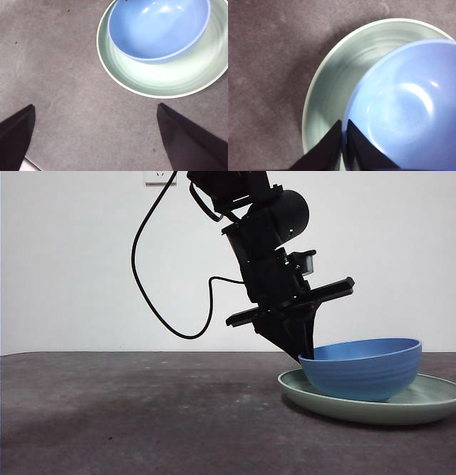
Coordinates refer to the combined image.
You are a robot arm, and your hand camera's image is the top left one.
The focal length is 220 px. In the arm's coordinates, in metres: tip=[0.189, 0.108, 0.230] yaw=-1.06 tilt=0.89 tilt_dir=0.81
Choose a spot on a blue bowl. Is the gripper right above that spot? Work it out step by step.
Blue bowl: pixel (159, 17)
Where the gripper would land: (147, 146)
Error right in the image ≈ 0.039 m
Error up in the image ≈ 0.192 m
Image right, in the arm's axes = (cos(yaw), sin(yaw)) = (cos(-1.06), sin(-1.06)) = (0.489, -0.872)
Image up, in the arm's axes = (-sin(yaw), cos(yaw)) = (0.872, 0.489)
Move = error right × image right + error up × image up = 0.039 × (0.489, -0.872) + 0.192 × (0.872, 0.489) = (0.186, 0.060) m
Target = tip + move = (0.189, 0.108) + (0.186, 0.060) = (0.375, 0.168) m
Length of the move = √(0.186² + 0.060²) = 0.195 m
Lined up (within 0.02 m)? 0.195 ≥ 0.02, so no
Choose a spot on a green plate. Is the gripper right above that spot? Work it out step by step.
Green plate: pixel (171, 81)
Where the gripper would land: (147, 146)
Error right in the image ≈ 0.043 m
Error up in the image ≈ 0.085 m
Image right, in the arm's axes = (cos(yaw), sin(yaw)) = (cos(-1.06), sin(-1.06)) = (0.489, -0.872)
Image up, in the arm's axes = (-sin(yaw), cos(yaw)) = (0.872, 0.489)
Move = error right × image right + error up × image up = 0.043 × (0.489, -0.872) + 0.085 × (0.872, 0.489) = (0.095, 0.004) m
Target = tip + move = (0.189, 0.108) + (0.095, 0.004) = (0.284, 0.112) m
Length of the move = √(0.095² + 0.004²) = 0.095 m
Lined up (within 0.02 m)? 0.095 ≥ 0.02, so no
